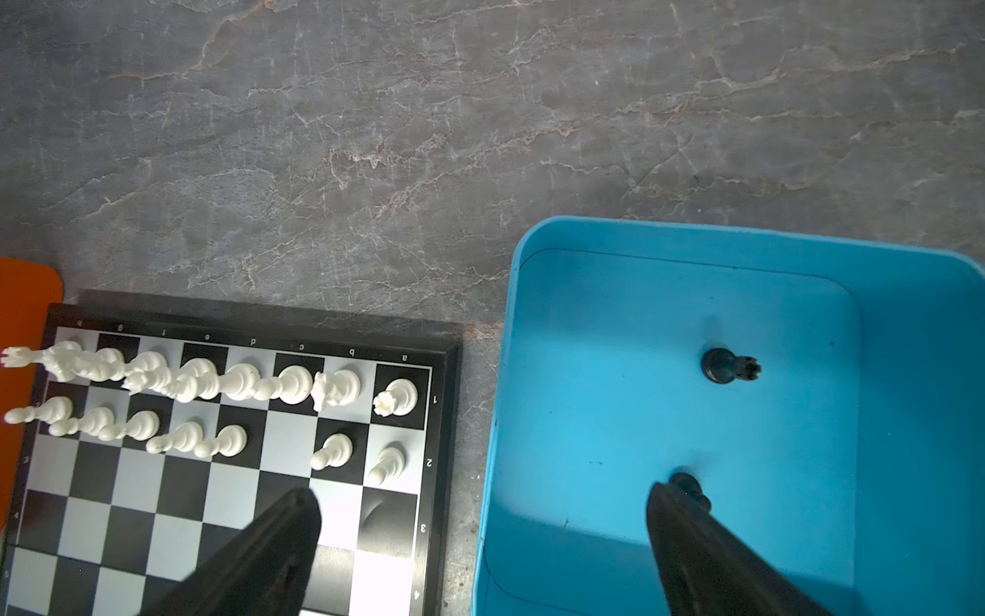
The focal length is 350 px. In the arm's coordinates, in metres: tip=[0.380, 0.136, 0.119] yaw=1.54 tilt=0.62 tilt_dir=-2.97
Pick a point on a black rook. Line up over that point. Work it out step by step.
Black rook: at (727, 367)
Going straight down, the gripper lands at: (495, 451)
Offset right in the image ≈ 0.112 m
Offset up in the image ≈ 0.031 m
Image right, in the arm's axes = (cos(yaw), sin(yaw)) = (cos(1.54), sin(1.54)) = (0.031, 1.000)
Image up, in the arm's axes = (-sin(yaw), cos(yaw)) = (-1.000, 0.031)
Move = offset right × image right + offset up × image up = 0.112 × (0.031, 1.000) + 0.031 × (-1.000, 0.031) = (-0.028, 0.113) m
Goal = tip + move = (0.380, 0.136) + (-0.028, 0.113) = (0.352, 0.249) m
Length of the move = √((-0.028)² + 0.113²) = 0.116 m
Already lined up (within 0.02 m)? 0.116 ≥ 0.02, so no
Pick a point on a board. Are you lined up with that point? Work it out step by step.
Board: at (106, 507)
Going straight down, the gripper lands at: (495, 451)
Offset right in the image ≈ -0.239 m
Offset up in the image ≈ -0.047 m
Image right, in the arm's axes = (cos(yaw), sin(yaw)) = (cos(1.54), sin(1.54)) = (0.031, 1.000)
Image up, in the arm's axes = (-sin(yaw), cos(yaw)) = (-1.000, 0.031)
Move = offset right × image right + offset up × image up = -0.239 × (0.031, 1.000) + (-0.047) × (-1.000, 0.031) = (0.040, -0.240) m
Goal = tip + move = (0.380, 0.136) + (0.040, -0.240) = (0.420, -0.104) m
Length of the move = √(0.040² + (-0.240)²) = 0.243 m
Lined up (within 0.02 m)? 0.243 ≥ 0.02, so no
